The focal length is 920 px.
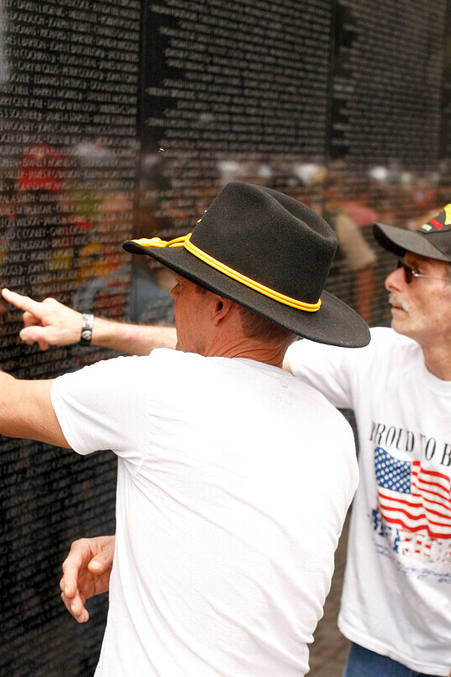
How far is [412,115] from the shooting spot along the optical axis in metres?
4.75

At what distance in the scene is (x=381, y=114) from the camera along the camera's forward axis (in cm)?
446

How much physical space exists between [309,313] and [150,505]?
516 mm

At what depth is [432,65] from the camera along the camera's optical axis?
4.89 meters

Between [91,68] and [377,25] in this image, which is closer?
[91,68]

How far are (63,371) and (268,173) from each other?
133cm

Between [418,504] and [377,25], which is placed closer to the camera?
[418,504]

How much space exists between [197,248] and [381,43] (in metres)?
2.89

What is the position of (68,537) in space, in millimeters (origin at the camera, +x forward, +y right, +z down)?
(2890, -493, 626)

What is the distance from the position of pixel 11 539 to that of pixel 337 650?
220cm

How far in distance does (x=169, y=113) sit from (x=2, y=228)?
33.6 inches

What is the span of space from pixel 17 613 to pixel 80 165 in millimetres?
1338

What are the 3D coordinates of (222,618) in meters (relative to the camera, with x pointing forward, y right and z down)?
(1.76, -0.01, 0.53)

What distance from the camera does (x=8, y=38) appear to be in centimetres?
242

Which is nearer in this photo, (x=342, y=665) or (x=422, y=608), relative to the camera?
(x=422, y=608)

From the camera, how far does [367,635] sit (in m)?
2.88

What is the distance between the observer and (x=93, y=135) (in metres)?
2.76

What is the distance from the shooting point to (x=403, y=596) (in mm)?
2840

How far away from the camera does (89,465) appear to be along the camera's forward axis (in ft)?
9.73

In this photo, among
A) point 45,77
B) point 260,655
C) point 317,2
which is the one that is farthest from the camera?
point 317,2

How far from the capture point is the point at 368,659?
292cm

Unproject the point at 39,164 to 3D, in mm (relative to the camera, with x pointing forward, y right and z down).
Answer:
(2585, -531, -498)

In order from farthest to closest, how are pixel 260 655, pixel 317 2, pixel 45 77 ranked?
pixel 317 2 > pixel 45 77 > pixel 260 655
